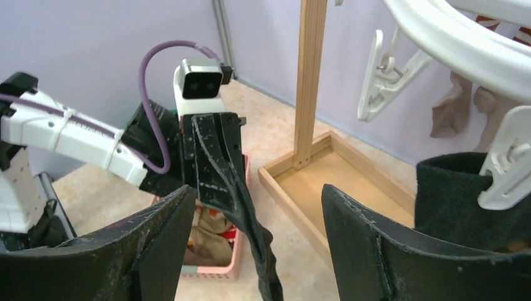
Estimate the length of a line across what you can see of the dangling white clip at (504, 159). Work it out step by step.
Real size ≈ 4.8 cm
Edge pixels: (504, 116), (504, 209)
Size in the image = 209 - 116 = 93 px
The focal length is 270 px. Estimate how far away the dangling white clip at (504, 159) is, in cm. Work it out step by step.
Depth = focal length · real size / size in the image = 270 · 4.8 / 93 = 13.9 cm
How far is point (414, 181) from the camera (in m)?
0.666
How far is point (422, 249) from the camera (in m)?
0.065
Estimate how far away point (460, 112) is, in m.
0.516
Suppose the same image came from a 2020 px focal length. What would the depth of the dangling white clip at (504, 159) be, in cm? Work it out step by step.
Depth = focal length · real size / size in the image = 2020 · 4.8 / 93 = 104.3 cm
